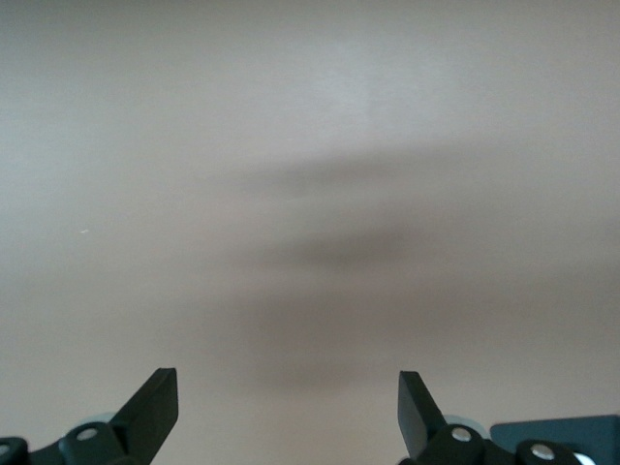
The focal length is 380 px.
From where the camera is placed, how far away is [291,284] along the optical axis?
18.57 inches

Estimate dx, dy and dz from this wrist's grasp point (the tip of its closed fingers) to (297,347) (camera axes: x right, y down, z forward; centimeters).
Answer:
(-1.0, 8.4, 33.1)

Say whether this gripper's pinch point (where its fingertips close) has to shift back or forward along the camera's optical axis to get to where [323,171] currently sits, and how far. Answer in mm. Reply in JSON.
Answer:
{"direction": "forward", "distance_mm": 264}

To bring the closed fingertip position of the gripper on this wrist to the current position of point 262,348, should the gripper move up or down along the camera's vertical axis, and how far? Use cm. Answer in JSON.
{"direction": "down", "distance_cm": 8.7}

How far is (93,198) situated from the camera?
46.7 centimetres

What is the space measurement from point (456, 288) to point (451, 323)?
0.154 ft

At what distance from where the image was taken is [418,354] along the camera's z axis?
0.480 meters

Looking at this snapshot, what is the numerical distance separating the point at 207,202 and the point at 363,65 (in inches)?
9.27

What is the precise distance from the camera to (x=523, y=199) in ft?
1.355

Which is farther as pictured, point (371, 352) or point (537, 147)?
point (371, 352)

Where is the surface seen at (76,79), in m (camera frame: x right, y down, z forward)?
(-0.272, -0.180, 0.427)

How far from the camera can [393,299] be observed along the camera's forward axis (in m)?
0.463

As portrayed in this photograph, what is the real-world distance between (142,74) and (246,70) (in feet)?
0.392

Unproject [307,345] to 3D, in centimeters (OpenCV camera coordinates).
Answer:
(-0.7, 14.3, 49.3)

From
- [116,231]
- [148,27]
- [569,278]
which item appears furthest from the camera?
[116,231]

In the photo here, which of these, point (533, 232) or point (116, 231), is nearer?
point (533, 232)

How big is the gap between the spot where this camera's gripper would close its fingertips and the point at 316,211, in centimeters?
29.3

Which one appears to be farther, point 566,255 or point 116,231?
point 116,231

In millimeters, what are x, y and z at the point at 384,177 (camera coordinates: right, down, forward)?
(80, -66, 423)

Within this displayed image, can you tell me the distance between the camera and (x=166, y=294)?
0.495 m

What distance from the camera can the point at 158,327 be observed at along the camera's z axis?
0.510 m

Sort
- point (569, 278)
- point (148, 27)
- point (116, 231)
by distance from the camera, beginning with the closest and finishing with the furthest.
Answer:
1. point (148, 27)
2. point (569, 278)
3. point (116, 231)

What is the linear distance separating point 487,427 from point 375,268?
0.273 meters

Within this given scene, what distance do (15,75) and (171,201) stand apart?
226mm

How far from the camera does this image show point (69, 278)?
1.651ft

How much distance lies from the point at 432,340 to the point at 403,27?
0.361 metres

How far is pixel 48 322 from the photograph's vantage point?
1.726 ft
